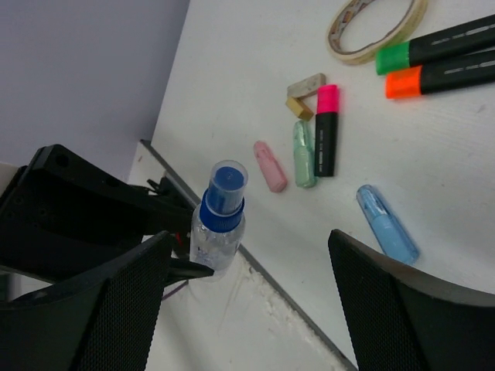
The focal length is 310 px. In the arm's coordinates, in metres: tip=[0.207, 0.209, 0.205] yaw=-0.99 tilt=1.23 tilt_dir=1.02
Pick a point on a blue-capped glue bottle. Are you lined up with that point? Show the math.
Blue-capped glue bottle: at (219, 223)
Spot straight below the gripper: (420, 230)
Gap right in the picture ≈ -0.017 m
Gap up in the picture ≈ 0.001 m
Picture right, in the arm's axes = (cos(yaw), sin(yaw)) = (cos(-0.99), sin(-0.99)) = (0.549, -0.836)
Picture up, in the arm's axes = (-sin(yaw), cos(yaw)) = (0.836, 0.549)
Move = gap right × picture right + gap up × picture up = -0.017 × (0.549, -0.836) + 0.001 × (0.836, 0.549) = (-0.008, 0.015) m
Target = tip + move = (0.207, 0.209) + (-0.008, 0.015) = (0.199, 0.224) m
Distance to move = √((-0.008)² + 0.015²) = 0.017 m
Lined up (within 0.02 m)? 0.017 < 0.02, so yes
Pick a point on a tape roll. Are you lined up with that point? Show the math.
Tape roll: at (358, 57)
Spot straight below the gripper: (420, 230)
Gap right in the picture ≈ -0.043 m
Gap up in the picture ≈ 0.182 m
Picture right, in the arm's axes = (cos(yaw), sin(yaw)) = (cos(-0.99), sin(-0.99)) = (0.549, -0.836)
Picture up, in the arm's axes = (-sin(yaw), cos(yaw)) = (0.836, 0.549)
Move = gap right × picture right + gap up × picture up = -0.043 × (0.549, -0.836) + 0.182 × (0.836, 0.549) = (0.129, 0.136) m
Target = tip + move = (0.207, 0.209) + (0.129, 0.136) = (0.336, 0.345) m
Distance to move = √(0.129² + 0.136²) = 0.187 m
Lined up (within 0.02 m)? 0.187 ≥ 0.02, so no
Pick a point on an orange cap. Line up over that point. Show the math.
Orange cap: at (403, 84)
Spot straight below the gripper: (420, 230)
Gap right in the picture ≈ 0.002 m
Gap up in the picture ≈ 0.133 m
Picture right, in the arm's axes = (cos(yaw), sin(yaw)) = (cos(-0.99), sin(-0.99)) = (0.549, -0.836)
Picture up, in the arm's axes = (-sin(yaw), cos(yaw)) = (0.836, 0.549)
Move = gap right × picture right + gap up × picture up = 0.002 × (0.549, -0.836) + 0.133 × (0.836, 0.549) = (0.112, 0.071) m
Target = tip + move = (0.207, 0.209) + (0.112, 0.071) = (0.319, 0.280) m
Distance to move = √(0.112² + 0.071²) = 0.133 m
Lined up before the move (within 0.02 m)? 0.133 ≥ 0.02, so no
